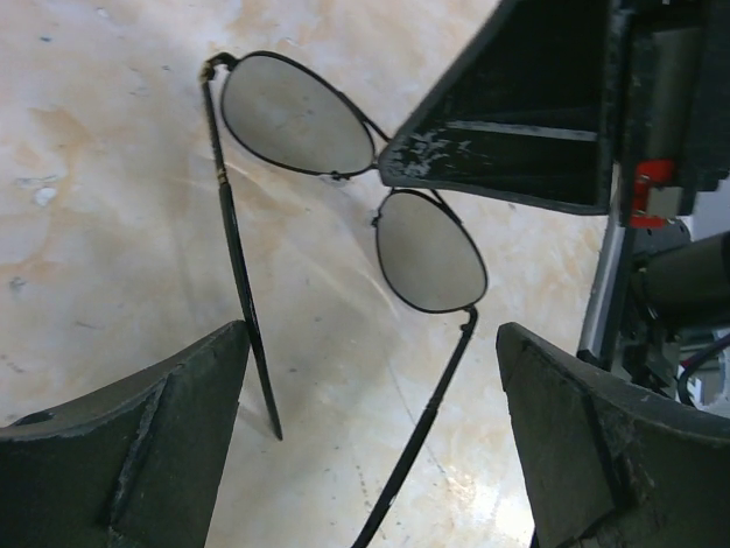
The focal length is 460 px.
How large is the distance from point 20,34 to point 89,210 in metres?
0.07

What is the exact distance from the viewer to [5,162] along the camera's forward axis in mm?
155

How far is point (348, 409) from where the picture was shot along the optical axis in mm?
195

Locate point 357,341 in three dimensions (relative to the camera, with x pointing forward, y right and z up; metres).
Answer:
(0.207, -0.003, -0.030)

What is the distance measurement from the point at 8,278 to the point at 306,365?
10.7cm

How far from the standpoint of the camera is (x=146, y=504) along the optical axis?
0.08 m

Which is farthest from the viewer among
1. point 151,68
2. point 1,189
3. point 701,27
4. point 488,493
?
point 488,493

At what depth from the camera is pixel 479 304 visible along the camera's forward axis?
253mm

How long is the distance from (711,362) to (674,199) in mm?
318

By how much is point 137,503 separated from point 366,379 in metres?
0.13

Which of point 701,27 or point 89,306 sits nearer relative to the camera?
point 701,27

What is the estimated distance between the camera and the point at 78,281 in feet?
0.51

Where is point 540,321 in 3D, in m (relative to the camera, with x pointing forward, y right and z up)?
(0.276, 0.107, -0.029)

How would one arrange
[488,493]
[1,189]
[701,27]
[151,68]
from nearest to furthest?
[701,27] < [1,189] < [151,68] < [488,493]

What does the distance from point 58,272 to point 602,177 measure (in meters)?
0.17

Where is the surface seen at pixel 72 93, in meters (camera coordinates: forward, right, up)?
(0.172, -0.110, 0.068)

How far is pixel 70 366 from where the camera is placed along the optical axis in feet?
0.49

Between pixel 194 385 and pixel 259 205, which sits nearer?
pixel 194 385

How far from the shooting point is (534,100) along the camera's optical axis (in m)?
0.13

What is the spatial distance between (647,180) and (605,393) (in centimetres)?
5.8

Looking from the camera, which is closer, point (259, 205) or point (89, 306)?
point (89, 306)

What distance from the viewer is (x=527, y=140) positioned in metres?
0.14

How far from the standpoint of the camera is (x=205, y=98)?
200mm
